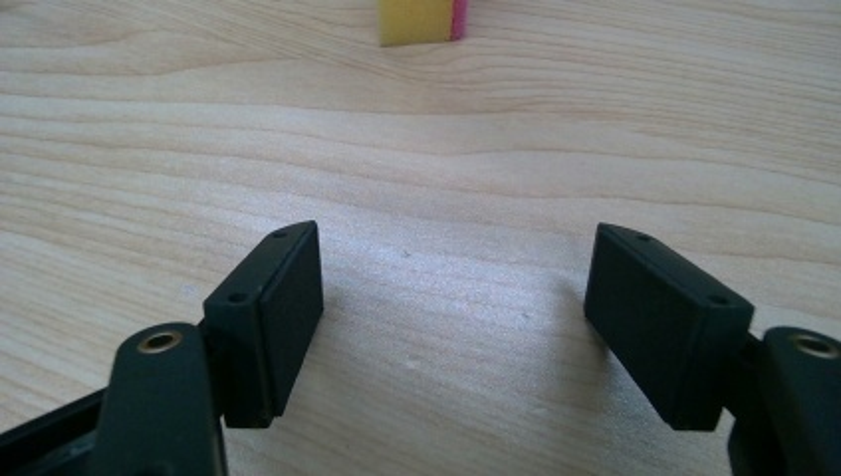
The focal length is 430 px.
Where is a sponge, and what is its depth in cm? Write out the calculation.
Location: (415, 20)
Endpoints: (379, 22), (465, 22)
Span in pixels = 465 − 379 = 86 px
True span ≈ 2.9 cm
Depth = focal length × true span / span in pixels = 430 × 2.9 / 86 = 14.5 cm
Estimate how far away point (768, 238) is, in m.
0.118
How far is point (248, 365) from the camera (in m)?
0.066
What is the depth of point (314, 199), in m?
0.123
